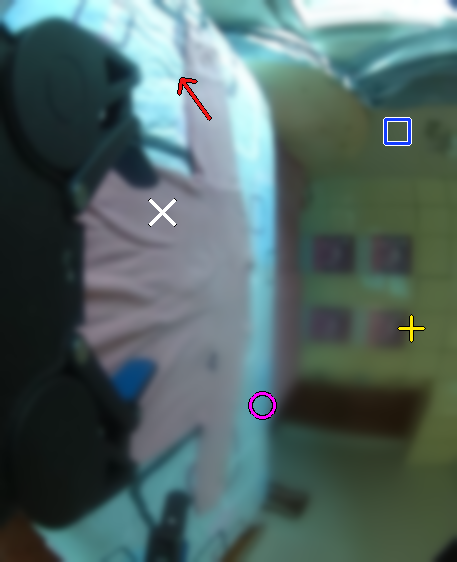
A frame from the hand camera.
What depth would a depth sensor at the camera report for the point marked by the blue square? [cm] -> In camera coordinates, the point marked by the blue square has a depth of 119.2 cm.
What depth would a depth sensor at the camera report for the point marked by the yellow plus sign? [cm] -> In this image, the depth of the point marked by the yellow plus sign is roughly 205.7 cm.
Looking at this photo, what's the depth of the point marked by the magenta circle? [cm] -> The range from the camera to the point marked by the magenta circle is 82.5 cm.
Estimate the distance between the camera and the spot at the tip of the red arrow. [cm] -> Looking through the camera, the spot at the tip of the red arrow is about 38.4 cm away.
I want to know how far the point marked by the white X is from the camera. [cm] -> Along the camera's viewing axis, the point marked by the white X is 38.4 cm out.
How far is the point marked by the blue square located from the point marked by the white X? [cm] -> A straight line from the point marked by the blue square to the point marked by the white X would be 169.6 cm long.
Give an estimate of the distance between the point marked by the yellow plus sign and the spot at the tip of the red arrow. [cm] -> Measured point to point, the point marked by the yellow plus sign and the spot at the tip of the red arrow are 276.6 cm apart.
